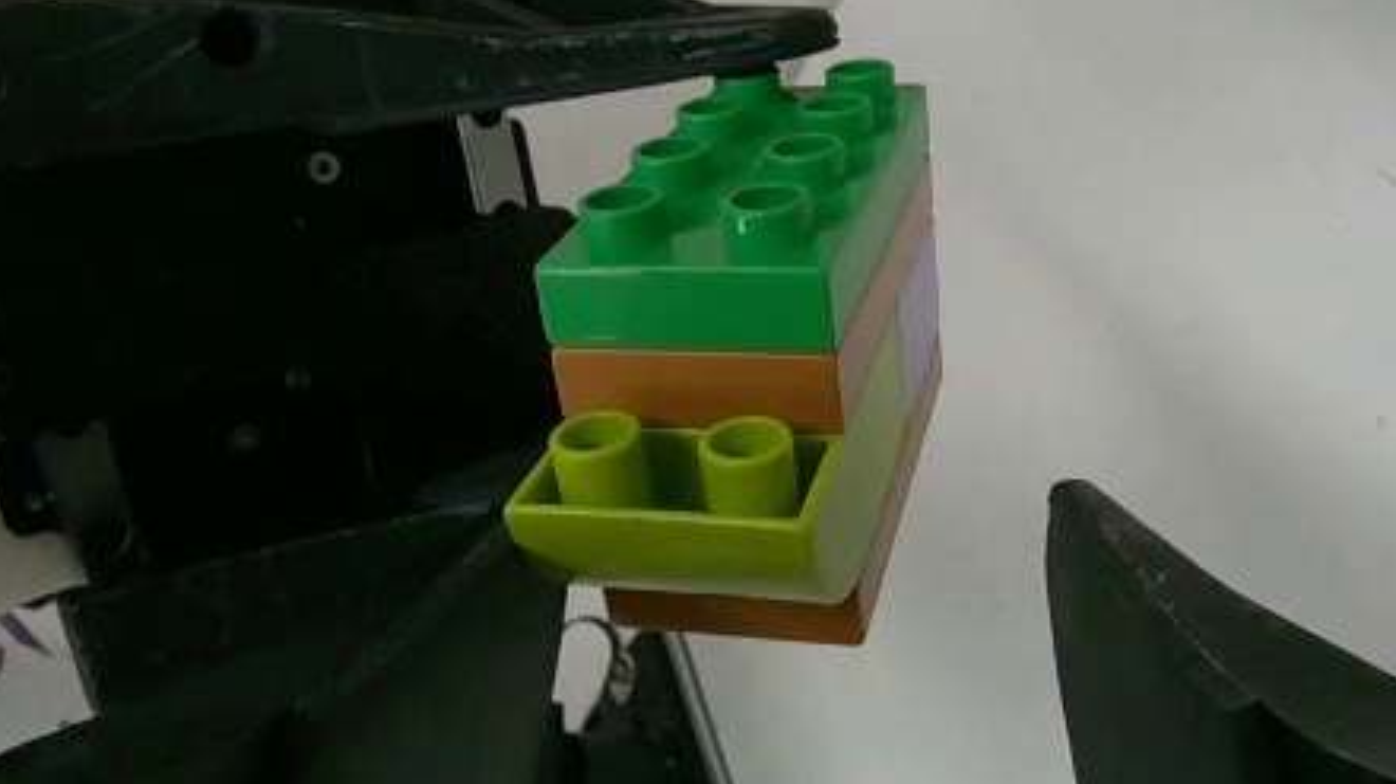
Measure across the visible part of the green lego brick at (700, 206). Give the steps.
Actual size: about 3.7 cm
Endpoints: (579, 206), (902, 206)
Size in pixels = 902 - 579 = 323 px
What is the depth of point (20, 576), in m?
0.192
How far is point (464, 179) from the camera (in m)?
0.231
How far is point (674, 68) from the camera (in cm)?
17.0
